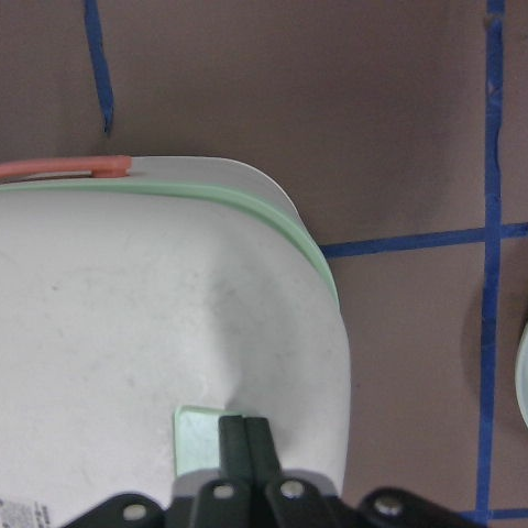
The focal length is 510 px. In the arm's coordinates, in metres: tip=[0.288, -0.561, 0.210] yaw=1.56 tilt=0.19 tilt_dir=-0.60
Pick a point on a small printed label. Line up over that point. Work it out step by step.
Small printed label: pixel (7, 512)
Spot straight below the gripper: (254, 272)
Gap right in the picture: about -0.097 m
Gap up in the picture: about -0.051 m
Picture right, in the arm's axes = (cos(yaw), sin(yaw)) = (cos(1.56), sin(1.56)) = (0.011, 1.000)
Picture up, in the arm's axes = (-sin(yaw), cos(yaw)) = (-1.000, 0.011)
Move = gap right * picture right + gap up * picture up = -0.097 * (0.011, 1.000) + (-0.051) * (-1.000, 0.011) = (0.050, -0.098) m
Target = tip + move = (0.288, -0.561) + (0.050, -0.098) = (0.338, -0.659) m
Length of the move = sqrt(0.050^2 + (-0.098)^2) = 0.110 m
Lined up before the move (within 0.02 m)? 0.110 >= 0.02, so no
